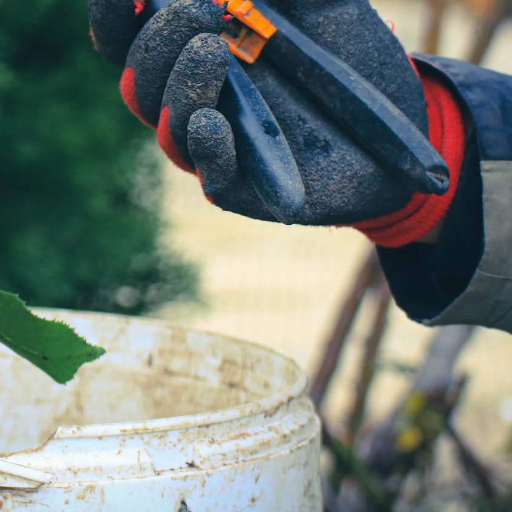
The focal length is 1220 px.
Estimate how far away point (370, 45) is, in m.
0.535
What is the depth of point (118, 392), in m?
0.609
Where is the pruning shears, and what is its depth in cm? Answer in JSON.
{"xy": [262, 49], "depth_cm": 52.1}
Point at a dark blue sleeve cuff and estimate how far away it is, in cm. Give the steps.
Pixel: (443, 258)
Opposite edges: (409, 316), (477, 144)
Span in the image = √((477 - 409)² + (316 - 144)²) = 185 px
Real span ≈ 8.6 cm
Distance = focal length × real span / span in the image = 1220 × 8.6 / 185 = 56.7 cm
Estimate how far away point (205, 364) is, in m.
0.590
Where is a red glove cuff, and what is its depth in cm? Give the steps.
Pixel: (451, 156)
Opposite edges: (397, 247), (454, 93)
Span in the image = √((454 - 397)² + (247 - 93)²) = 164 px
Real span ≈ 7.5 cm
Distance = focal length × real span / span in the image = 1220 × 7.5 / 164 = 55.8 cm
